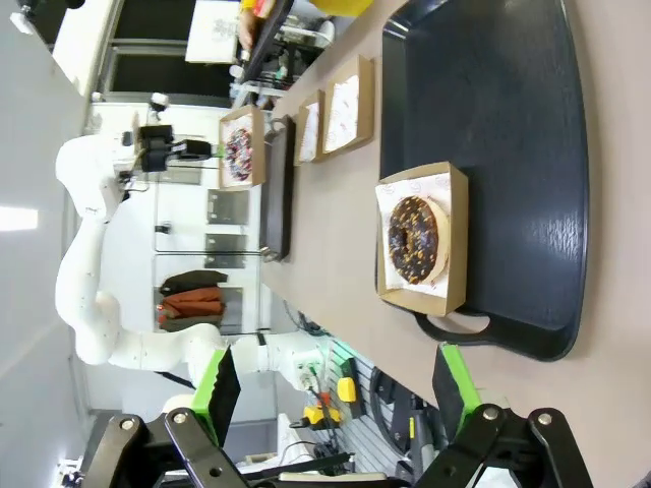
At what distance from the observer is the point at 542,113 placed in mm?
256

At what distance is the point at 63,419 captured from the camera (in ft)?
9.413

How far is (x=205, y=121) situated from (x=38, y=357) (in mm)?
3191

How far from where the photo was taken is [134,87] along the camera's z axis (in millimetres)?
3781

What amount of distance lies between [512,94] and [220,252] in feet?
13.792

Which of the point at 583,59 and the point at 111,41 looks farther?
the point at 111,41

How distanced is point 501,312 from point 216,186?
4.247m

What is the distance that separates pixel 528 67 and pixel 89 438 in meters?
5.019

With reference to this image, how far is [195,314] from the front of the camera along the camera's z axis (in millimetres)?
4001

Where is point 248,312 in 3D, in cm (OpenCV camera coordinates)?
(-94.5, 72.0, 438.9)

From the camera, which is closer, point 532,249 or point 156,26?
point 532,249

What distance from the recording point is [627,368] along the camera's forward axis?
0.622ft

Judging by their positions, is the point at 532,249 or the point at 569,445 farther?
the point at 532,249

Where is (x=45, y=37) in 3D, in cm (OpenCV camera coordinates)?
(-313.1, -240.9, 271.1)

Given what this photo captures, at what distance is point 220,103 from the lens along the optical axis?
4.153 m

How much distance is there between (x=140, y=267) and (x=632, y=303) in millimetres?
4393

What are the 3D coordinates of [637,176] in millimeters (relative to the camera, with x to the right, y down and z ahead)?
(214, -53, 186)

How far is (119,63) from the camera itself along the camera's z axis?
3.691 metres

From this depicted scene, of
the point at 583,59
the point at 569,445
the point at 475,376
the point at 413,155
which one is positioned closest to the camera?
the point at 569,445

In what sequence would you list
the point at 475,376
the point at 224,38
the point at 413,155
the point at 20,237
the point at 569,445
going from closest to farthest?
1. the point at 569,445
2. the point at 475,376
3. the point at 413,155
4. the point at 20,237
5. the point at 224,38

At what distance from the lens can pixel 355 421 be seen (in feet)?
2.900

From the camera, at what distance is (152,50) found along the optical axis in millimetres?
3819

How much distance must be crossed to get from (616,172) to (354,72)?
1.516 ft
